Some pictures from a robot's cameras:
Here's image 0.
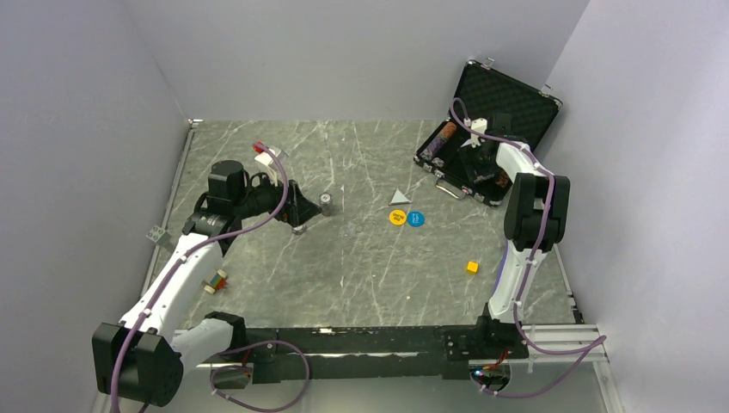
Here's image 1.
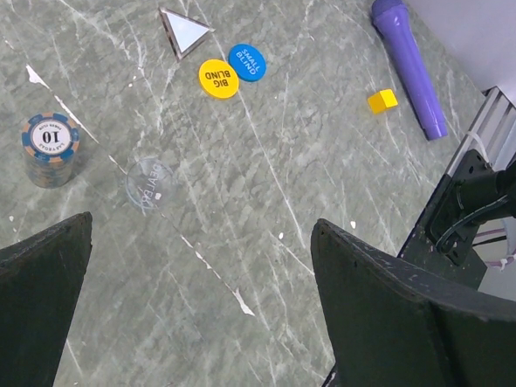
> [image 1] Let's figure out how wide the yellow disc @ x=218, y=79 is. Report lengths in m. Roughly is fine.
0.05 metres.
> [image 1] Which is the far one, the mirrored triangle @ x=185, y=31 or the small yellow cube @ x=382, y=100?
The small yellow cube.
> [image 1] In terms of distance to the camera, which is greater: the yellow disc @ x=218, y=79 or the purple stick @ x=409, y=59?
The purple stick.
